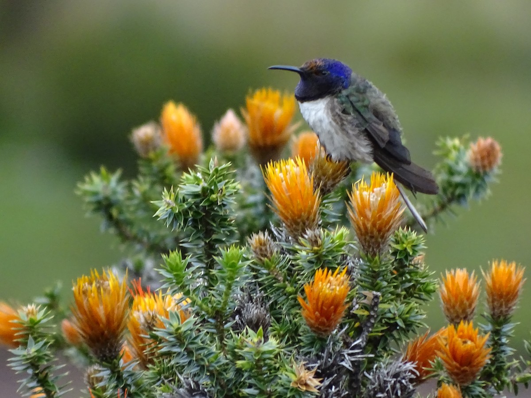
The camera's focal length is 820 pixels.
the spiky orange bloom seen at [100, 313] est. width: 1.1 inches
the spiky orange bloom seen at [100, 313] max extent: 1.9 inches
